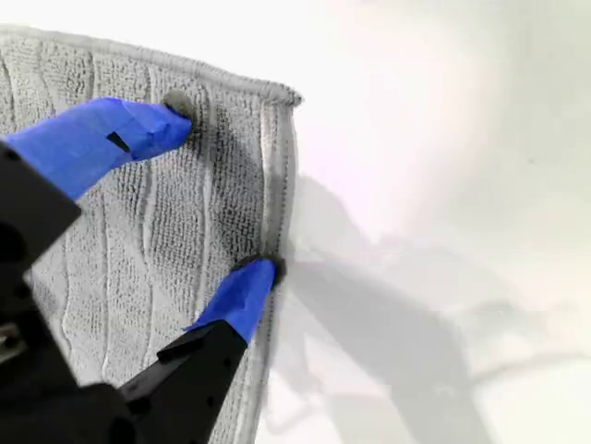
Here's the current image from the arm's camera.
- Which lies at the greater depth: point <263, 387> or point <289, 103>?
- point <263, 387>
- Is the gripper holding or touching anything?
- Its fingertips appear to be on or just above the grey cloth, but it isn't clear that they are gripping it.
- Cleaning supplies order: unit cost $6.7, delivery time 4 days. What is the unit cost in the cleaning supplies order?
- $6.7
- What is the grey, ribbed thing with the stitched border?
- It looks like a grey cloth, such as a small towel.
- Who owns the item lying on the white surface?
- Can't tell from the photo.
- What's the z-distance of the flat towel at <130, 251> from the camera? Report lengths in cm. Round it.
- 17 cm
